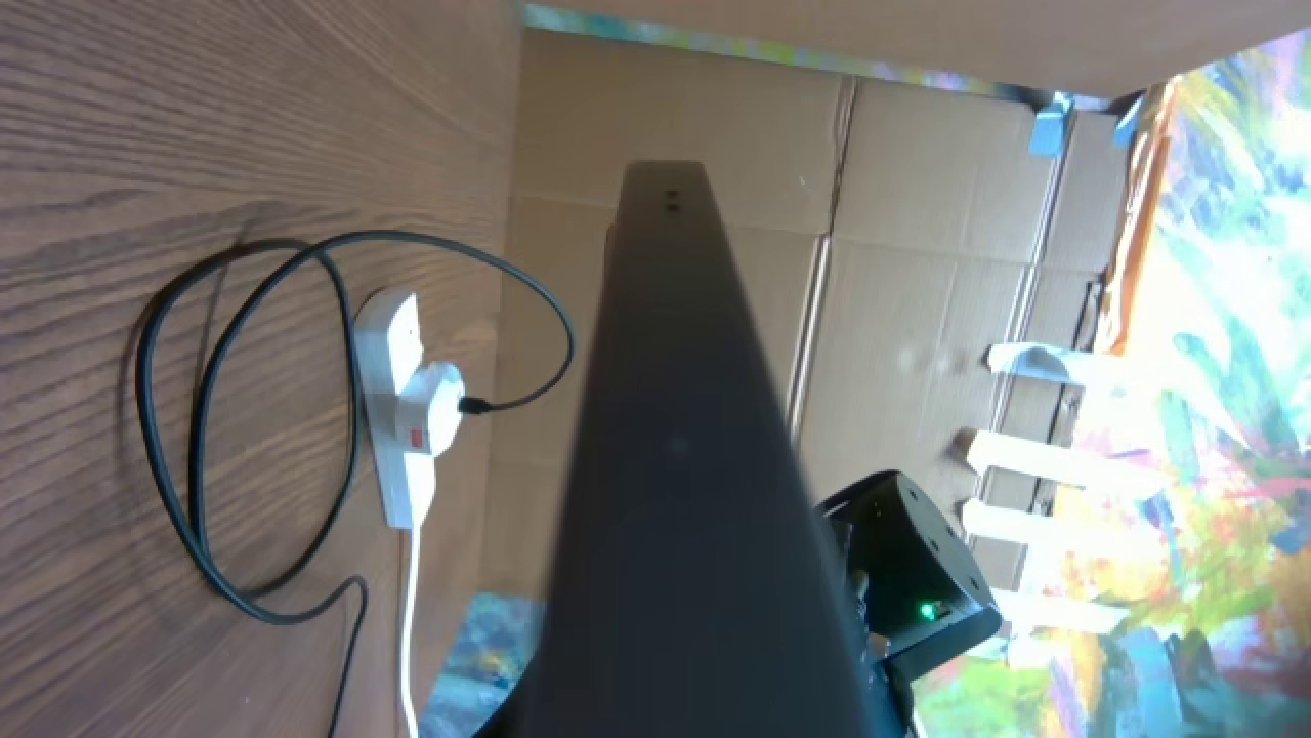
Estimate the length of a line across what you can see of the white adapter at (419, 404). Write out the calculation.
Real size ≈ 6.3 cm
Edges: (368, 414), (459, 398)
Apparent size = sqrt((459 - 368)^2 + (414 - 398)^2) = 92 px
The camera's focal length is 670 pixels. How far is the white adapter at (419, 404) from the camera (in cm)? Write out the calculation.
Depth = focal length * real size / apparent size = 670 * 6.3 / 92 = 45.9 cm
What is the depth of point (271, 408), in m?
0.342
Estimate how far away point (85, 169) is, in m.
0.211
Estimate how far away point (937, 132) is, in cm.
91.1
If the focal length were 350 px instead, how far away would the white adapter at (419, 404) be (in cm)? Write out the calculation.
Depth = focal length * real size / apparent size = 350 * 6.3 / 92 = 24.0 cm
